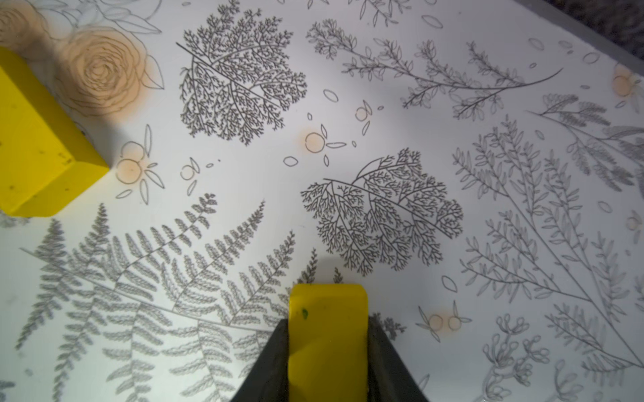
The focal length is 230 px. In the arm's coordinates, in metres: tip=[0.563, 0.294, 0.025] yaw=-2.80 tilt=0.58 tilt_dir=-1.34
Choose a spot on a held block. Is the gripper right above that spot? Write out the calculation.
Held block: at (327, 354)
Where the gripper would land: (326, 331)
Gap right in the picture ≈ -0.001 m
Gap up in the picture ≈ -0.001 m
Picture right, in the arm's axes = (cos(yaw), sin(yaw)) = (cos(-2.80), sin(-2.80)) = (-0.942, -0.335)
Picture up, in the arm's axes = (-sin(yaw), cos(yaw)) = (0.335, -0.942)
Move = gap right × picture right + gap up × picture up = -0.001 × (-0.942, -0.335) + (-0.001) × (0.335, -0.942) = (0.001, 0.001) m
Goal = tip + move = (0.563, 0.294) + (0.001, 0.001) = (0.564, 0.295) m
Distance to move = √(0.001² + 0.001²) = 0.001 m
Lined up (within 0.02 m)? 0.001 < 0.02, so yes
